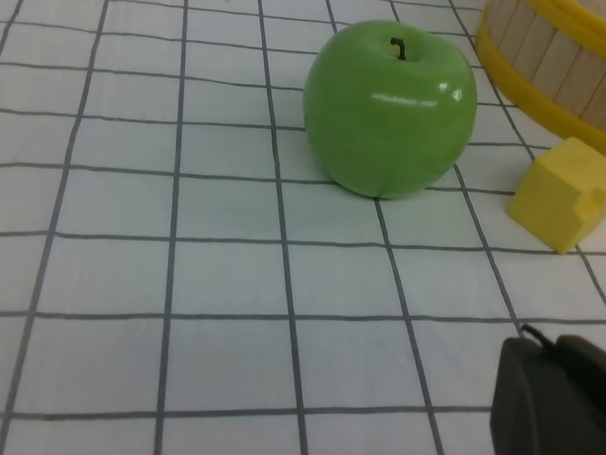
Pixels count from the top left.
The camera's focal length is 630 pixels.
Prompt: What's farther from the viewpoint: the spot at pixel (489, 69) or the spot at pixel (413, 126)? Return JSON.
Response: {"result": "spot at pixel (489, 69)"}

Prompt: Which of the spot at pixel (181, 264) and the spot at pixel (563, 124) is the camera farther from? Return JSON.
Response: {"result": "spot at pixel (563, 124)"}

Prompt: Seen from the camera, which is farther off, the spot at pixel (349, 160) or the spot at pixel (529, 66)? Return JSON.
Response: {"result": "spot at pixel (529, 66)"}

